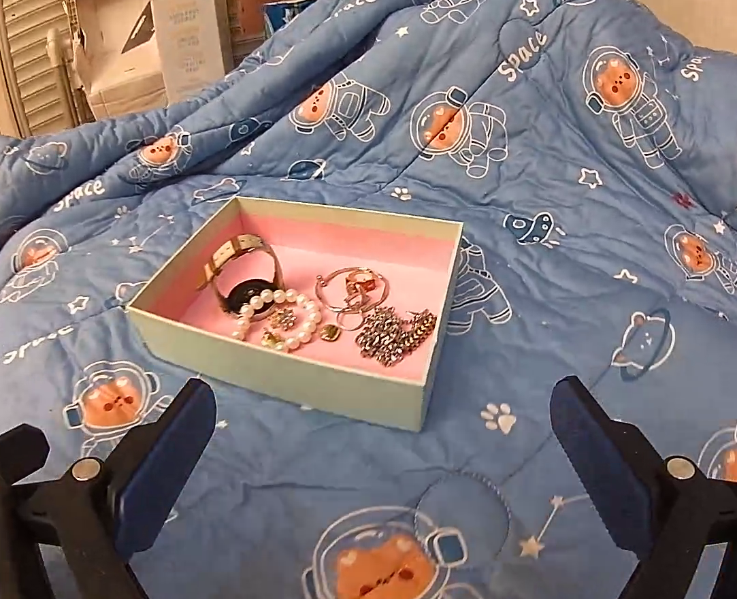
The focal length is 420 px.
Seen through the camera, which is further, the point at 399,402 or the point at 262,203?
the point at 262,203

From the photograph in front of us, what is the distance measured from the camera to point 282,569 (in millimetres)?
173

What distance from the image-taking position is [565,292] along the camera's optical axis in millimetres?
304

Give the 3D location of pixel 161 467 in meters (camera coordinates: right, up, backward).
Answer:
(-0.046, -0.039, -0.080)

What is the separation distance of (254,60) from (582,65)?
1.437 feet

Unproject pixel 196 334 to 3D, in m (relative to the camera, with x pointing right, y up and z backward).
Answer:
(-0.101, -0.022, -0.231)

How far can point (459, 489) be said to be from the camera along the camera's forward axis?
20.5cm

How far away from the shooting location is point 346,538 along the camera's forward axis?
0.187m

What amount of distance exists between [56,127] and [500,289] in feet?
5.208

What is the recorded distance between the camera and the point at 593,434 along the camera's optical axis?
8.5 cm

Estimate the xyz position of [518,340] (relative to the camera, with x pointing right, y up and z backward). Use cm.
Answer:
(10.2, -2.9, -27.3)

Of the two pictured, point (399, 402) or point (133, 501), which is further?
point (399, 402)

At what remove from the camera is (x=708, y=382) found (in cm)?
21.1

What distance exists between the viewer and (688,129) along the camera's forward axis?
305mm

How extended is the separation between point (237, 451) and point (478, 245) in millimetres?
254

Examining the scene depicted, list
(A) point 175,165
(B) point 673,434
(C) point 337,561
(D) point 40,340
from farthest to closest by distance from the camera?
(A) point 175,165
(D) point 40,340
(B) point 673,434
(C) point 337,561

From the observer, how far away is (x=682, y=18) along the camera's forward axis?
2.402ft

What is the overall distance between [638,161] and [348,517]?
1.358 ft

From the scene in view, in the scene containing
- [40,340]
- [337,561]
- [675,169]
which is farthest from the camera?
[675,169]

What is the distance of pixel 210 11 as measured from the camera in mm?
549

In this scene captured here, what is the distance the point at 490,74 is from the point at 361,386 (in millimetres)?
339

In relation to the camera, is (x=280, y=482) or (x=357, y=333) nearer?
(x=280, y=482)
